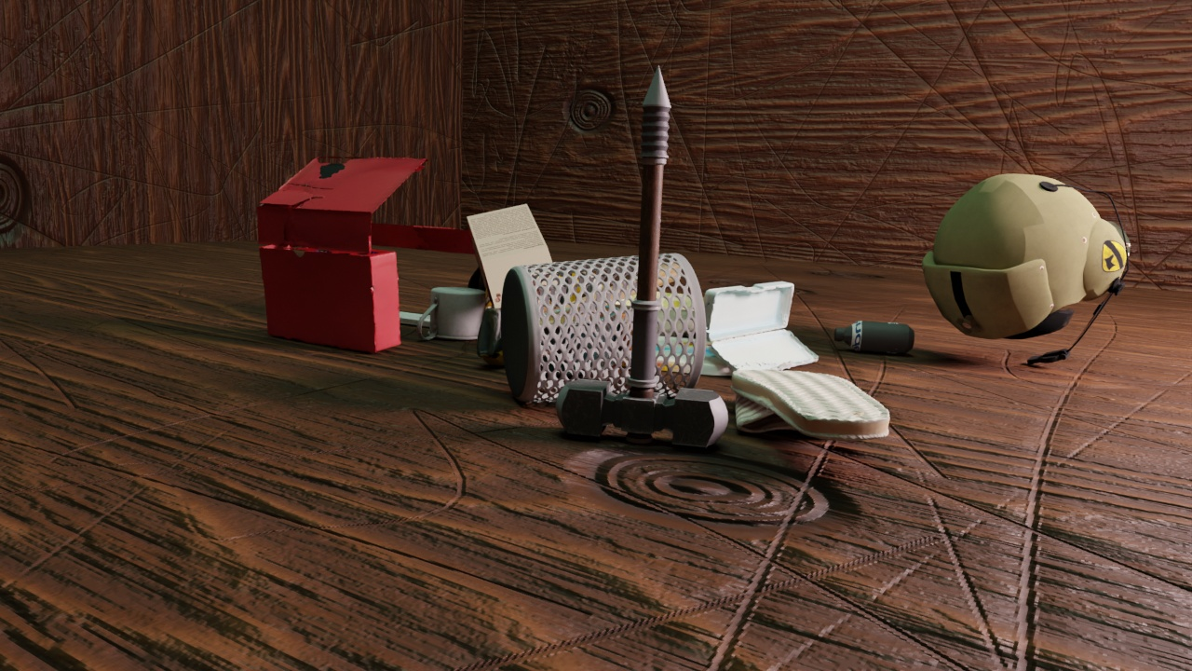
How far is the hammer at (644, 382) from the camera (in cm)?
74.4
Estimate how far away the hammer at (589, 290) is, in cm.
122.0
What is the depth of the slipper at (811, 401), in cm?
80.2
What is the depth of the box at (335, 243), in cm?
115.3
